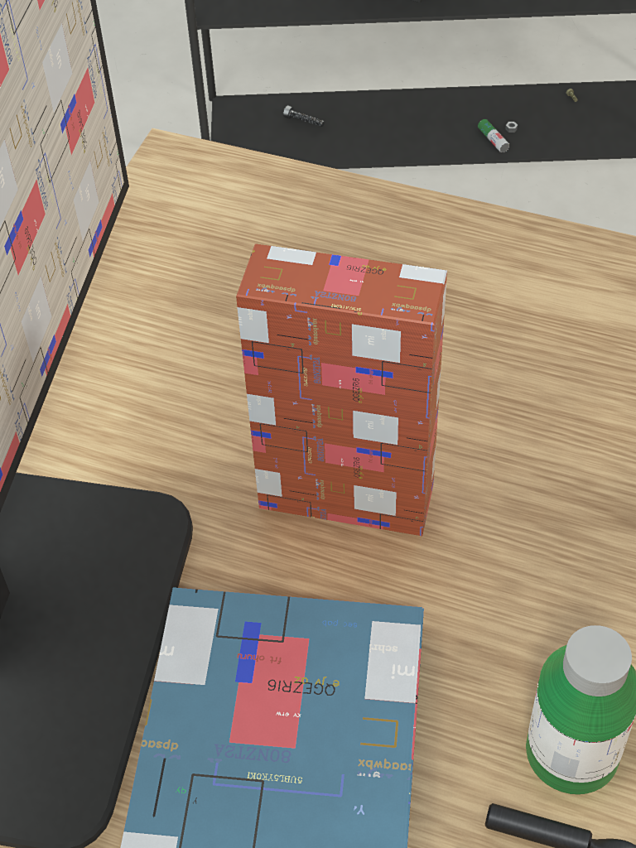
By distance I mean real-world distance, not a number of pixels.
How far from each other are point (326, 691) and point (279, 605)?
5.7 cm

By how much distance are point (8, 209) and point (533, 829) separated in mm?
398

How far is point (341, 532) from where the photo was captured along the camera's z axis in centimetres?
80.2

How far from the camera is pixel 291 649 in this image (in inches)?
28.59

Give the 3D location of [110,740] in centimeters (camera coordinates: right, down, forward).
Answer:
(-10.8, 16.5, 71.4)

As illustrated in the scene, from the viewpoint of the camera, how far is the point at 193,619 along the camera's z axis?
29.11 inches

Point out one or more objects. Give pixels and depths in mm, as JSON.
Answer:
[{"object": "box", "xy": [343, 384], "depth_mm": 705}]

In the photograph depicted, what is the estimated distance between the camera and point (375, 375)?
0.694 m

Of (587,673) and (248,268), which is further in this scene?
(248,268)

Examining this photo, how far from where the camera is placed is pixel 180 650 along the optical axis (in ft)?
2.388

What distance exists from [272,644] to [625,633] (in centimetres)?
19.5

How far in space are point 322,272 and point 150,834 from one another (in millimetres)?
287

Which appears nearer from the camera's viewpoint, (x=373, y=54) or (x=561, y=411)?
(x=561, y=411)

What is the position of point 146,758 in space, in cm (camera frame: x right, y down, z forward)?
(-8.6, 16.8, 69.0)

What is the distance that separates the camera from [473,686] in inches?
29.05

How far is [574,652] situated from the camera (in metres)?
0.634

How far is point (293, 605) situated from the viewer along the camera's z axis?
74.3 centimetres

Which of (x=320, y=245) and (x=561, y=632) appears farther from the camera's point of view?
(x=320, y=245)
